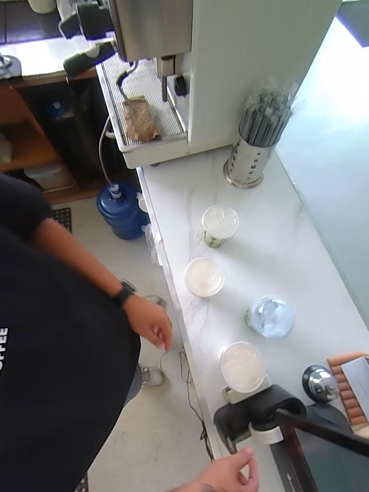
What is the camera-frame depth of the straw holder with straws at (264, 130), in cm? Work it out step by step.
Edges: (277, 87), (233, 185)
Physical size across the line of sight ≈ 31.4 cm
Size in pixels = √((277 - 233)² + (185 - 87)²) = 107 px
Focal length ≈ 230 px
Depth = focal length × physical size / size in pixels = 230 × 31.4 / 107 = 67.5 cm
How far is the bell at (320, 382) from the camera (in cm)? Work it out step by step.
Edges: (319, 365), (319, 403)
Physical size across the line of sight ≈ 9.5 cm
Size in pixels = 403 - 365 = 38 px
Depth = focal length × physical size / size in pixels = 230 × 9.5 / 38 = 57.5 cm
